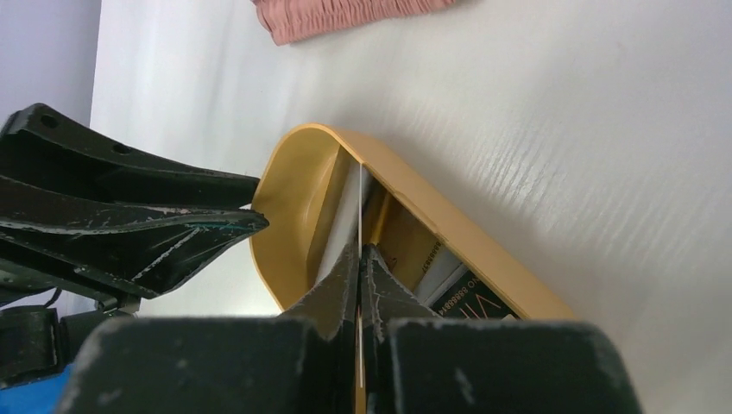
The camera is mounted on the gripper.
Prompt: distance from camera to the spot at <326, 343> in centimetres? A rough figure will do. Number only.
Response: 4

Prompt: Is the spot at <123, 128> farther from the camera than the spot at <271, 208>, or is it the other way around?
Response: spot at <123, 128>

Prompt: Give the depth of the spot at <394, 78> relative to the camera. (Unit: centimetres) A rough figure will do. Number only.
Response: 21

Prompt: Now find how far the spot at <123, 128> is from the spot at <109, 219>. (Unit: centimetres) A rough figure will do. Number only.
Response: 42

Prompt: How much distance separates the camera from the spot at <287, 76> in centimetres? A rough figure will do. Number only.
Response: 27

